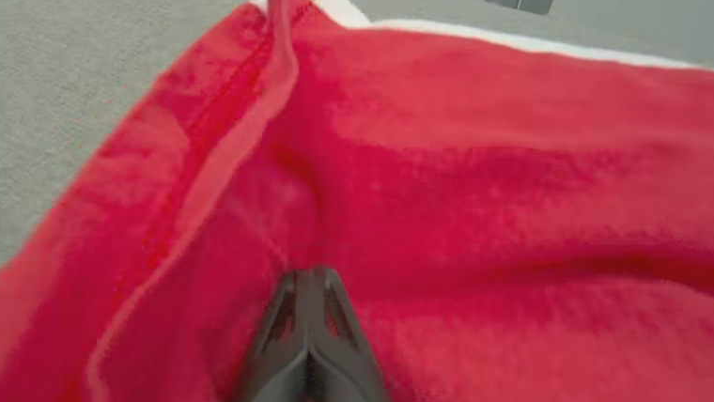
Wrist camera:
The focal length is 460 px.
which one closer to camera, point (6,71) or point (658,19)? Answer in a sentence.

Point (6,71) is nearer.

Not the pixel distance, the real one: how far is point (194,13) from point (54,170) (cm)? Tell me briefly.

Somewhere around 13.5 cm.

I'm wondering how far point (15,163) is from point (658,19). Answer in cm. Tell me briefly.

56.2 cm

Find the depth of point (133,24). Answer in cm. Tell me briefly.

Approximately 24.6 cm.

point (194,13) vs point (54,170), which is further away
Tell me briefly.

Probably point (194,13).

